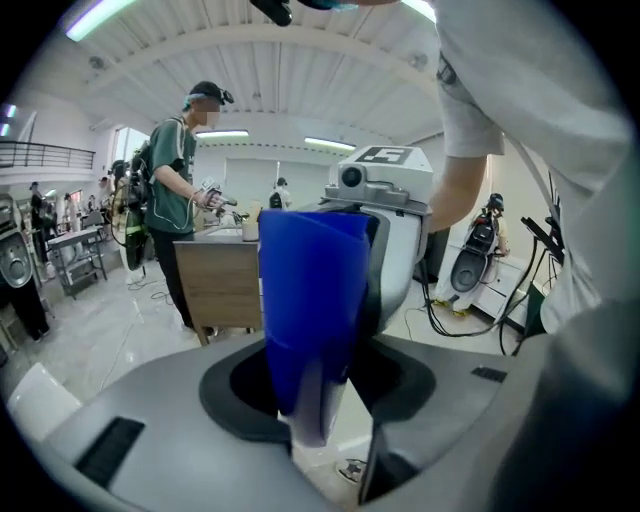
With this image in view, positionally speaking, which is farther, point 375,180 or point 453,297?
point 453,297

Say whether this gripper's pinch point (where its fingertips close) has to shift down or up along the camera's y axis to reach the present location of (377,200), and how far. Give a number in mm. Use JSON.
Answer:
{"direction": "up", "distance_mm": 96}

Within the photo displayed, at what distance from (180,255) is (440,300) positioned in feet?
8.984

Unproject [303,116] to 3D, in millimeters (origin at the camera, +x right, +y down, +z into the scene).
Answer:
(-322, -2853, 2488)

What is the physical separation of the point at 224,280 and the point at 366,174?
86.1 centimetres

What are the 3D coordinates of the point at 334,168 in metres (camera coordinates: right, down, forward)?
(0.536, -2.963, 4.827)

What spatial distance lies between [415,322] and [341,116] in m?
3.689

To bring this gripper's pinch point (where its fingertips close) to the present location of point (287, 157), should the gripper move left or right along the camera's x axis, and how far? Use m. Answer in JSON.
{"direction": "left", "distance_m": 1.020}

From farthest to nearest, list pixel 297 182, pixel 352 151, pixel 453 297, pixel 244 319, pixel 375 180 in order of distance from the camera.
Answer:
pixel 297 182
pixel 352 151
pixel 453 297
pixel 244 319
pixel 375 180

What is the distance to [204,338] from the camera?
31.67 inches

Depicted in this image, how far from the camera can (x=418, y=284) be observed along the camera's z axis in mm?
2265

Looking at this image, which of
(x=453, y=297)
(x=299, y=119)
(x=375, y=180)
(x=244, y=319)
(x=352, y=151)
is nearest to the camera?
(x=375, y=180)

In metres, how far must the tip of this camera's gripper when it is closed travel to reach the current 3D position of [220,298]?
0.890

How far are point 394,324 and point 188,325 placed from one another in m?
1.858

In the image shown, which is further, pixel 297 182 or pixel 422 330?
pixel 297 182

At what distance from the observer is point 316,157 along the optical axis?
4.543 m

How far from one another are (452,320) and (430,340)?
609 mm

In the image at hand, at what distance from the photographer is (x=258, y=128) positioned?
9.228ft

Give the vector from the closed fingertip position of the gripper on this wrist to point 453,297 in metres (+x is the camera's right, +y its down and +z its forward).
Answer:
(1.922, 0.579, 1.591)

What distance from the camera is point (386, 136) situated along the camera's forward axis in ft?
9.505

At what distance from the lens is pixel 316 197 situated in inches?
200.23

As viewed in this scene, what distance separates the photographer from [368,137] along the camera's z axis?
3.009m

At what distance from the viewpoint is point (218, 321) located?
79.3cm

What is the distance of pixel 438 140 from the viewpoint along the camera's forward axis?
81.47 inches

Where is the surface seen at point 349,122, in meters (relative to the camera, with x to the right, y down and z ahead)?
(0.649, -2.801, 2.589)

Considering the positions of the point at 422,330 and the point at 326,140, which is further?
the point at 326,140

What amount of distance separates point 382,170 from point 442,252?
10.376 feet
